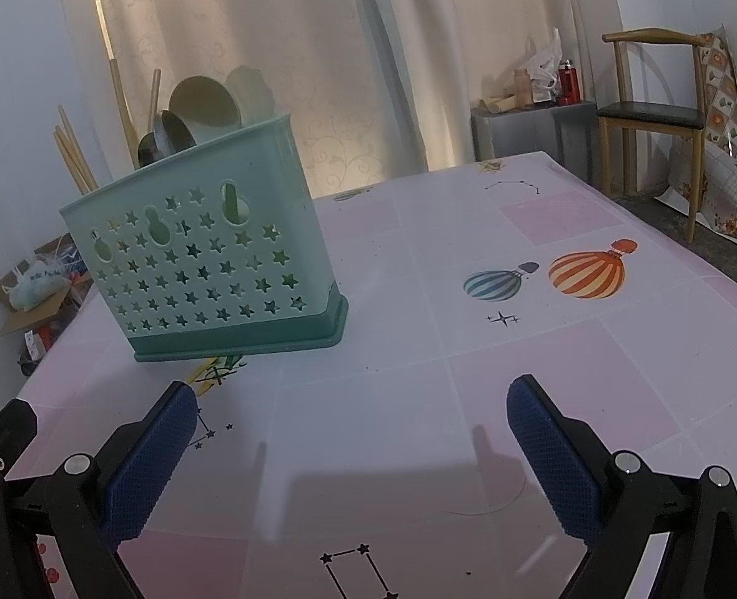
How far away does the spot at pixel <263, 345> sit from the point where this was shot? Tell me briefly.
Approximately 25.8 cm.
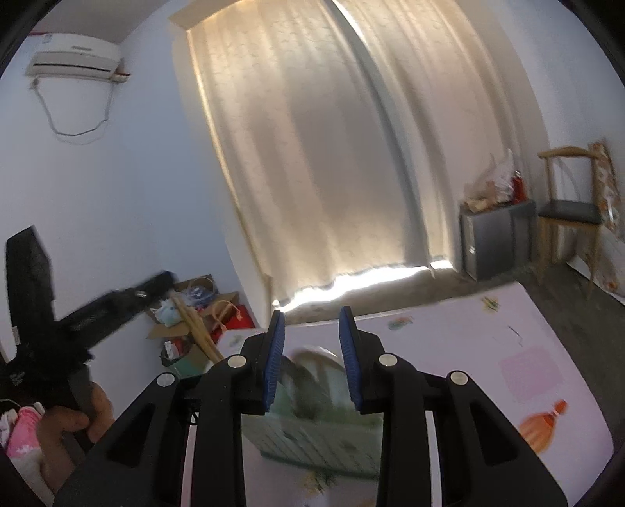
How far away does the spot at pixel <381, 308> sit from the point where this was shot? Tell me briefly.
Approximately 137.0 cm.
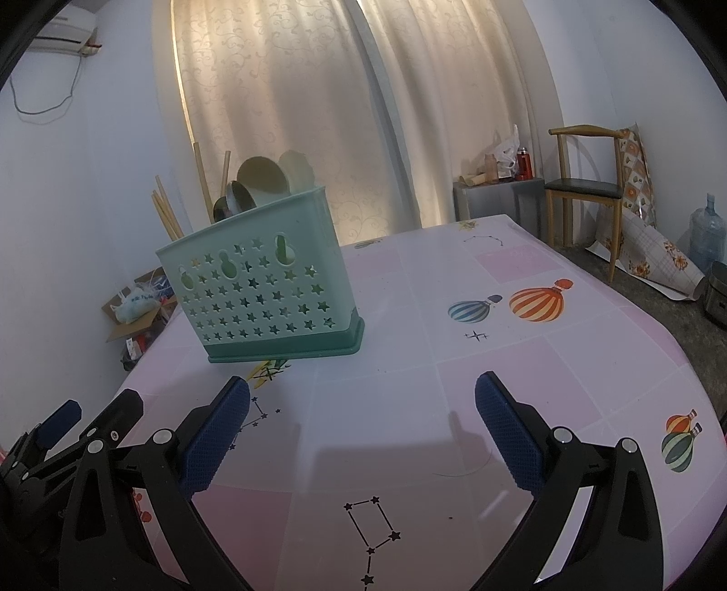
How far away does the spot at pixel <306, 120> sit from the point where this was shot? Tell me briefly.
Approximately 133.5 cm.
